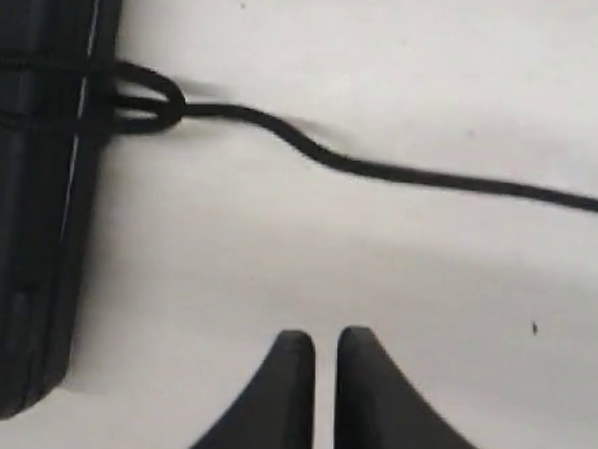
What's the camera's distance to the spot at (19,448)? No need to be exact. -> Around 35cm.
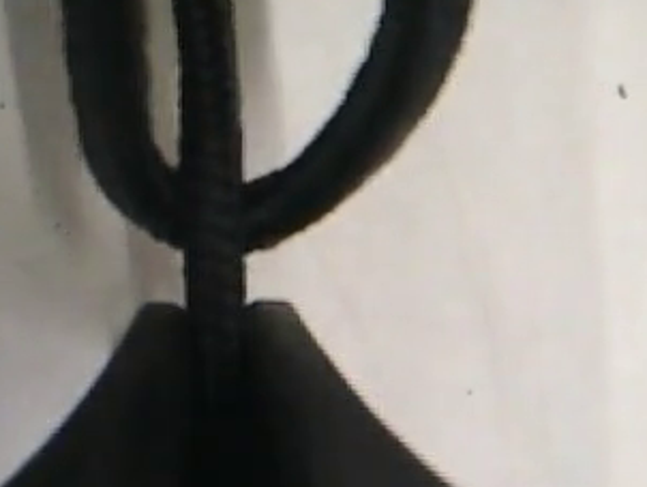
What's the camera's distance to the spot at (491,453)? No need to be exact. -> Around 17cm.
